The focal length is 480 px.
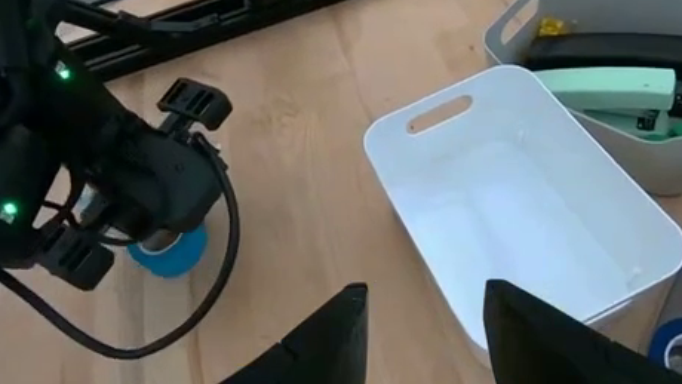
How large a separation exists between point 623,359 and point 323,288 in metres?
0.330

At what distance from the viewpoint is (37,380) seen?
1.315 ft

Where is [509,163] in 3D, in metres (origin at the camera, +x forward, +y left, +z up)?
(0.402, -0.144, 0.024)

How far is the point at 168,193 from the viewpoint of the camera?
323 mm

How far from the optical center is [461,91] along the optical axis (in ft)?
1.203

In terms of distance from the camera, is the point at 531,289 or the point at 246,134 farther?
the point at 246,134

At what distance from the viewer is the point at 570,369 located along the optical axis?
6.3cm

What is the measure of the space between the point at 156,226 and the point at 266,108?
0.224 meters

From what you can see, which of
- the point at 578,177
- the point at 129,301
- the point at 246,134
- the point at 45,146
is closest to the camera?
the point at 45,146

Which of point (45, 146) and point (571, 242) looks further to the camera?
point (571, 242)

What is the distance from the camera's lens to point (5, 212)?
0.252 m

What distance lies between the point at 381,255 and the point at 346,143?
128mm

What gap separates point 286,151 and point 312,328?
404 millimetres

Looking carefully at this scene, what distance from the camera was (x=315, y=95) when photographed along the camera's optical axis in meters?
0.511

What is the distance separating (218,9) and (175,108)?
0.314m

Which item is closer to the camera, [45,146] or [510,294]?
[510,294]

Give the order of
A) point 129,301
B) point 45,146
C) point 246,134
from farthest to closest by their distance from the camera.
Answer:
point 246,134 → point 129,301 → point 45,146

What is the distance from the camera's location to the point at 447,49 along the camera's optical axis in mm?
503

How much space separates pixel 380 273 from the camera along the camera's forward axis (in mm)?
379

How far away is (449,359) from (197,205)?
0.667ft

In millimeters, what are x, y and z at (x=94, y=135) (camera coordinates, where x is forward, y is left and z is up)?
(305, 149, 34)

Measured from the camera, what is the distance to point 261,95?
53.0 cm

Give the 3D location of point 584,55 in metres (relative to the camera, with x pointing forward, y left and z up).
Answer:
(0.388, -0.203, 0.113)
